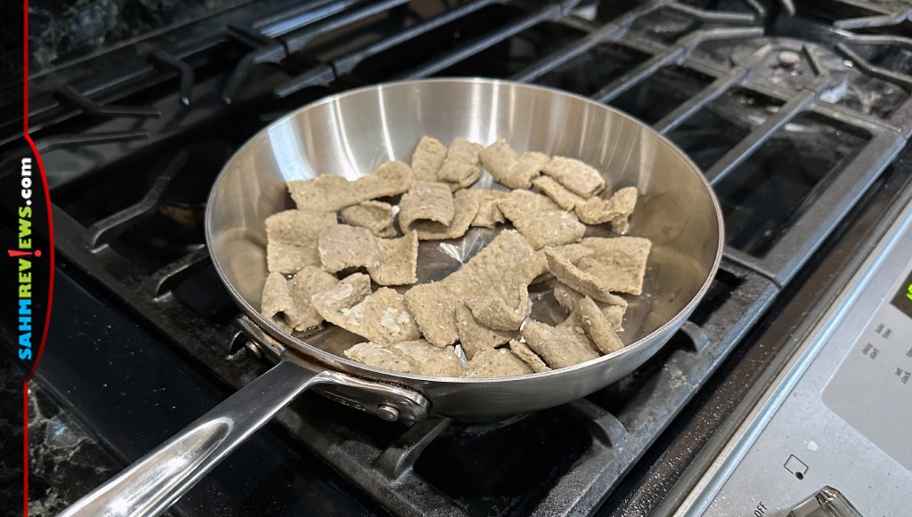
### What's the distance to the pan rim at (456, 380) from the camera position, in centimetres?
Approximately 38.4cm.

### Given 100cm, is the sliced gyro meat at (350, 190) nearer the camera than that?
Yes.

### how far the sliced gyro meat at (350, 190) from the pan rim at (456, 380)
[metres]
Approximately 0.231m.

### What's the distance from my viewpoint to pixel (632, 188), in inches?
Approximately 22.5in.

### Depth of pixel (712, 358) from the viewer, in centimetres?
Approximately 46.1cm.

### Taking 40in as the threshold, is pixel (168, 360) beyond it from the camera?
No.

